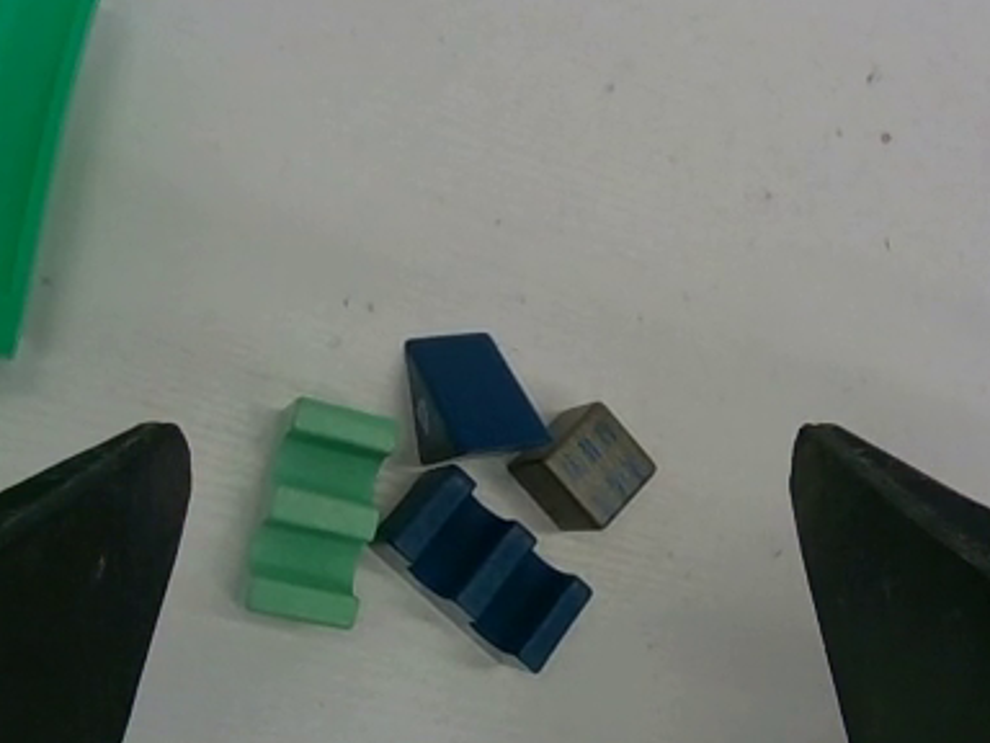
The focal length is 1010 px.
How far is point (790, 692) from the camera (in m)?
0.357
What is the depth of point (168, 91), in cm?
31.4
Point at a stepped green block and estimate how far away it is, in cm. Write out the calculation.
Position in the image: (320, 522)
Endpoints: (294, 618), (343, 410)
Size in pixels = √((343 − 294)² + (618 − 410)²) = 214 px
Actual size ≈ 5.8 cm
Distance from the camera = focal length × actual size / size in pixels = 1010 × 5.8 / 214 = 27.4 cm
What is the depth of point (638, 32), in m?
0.388
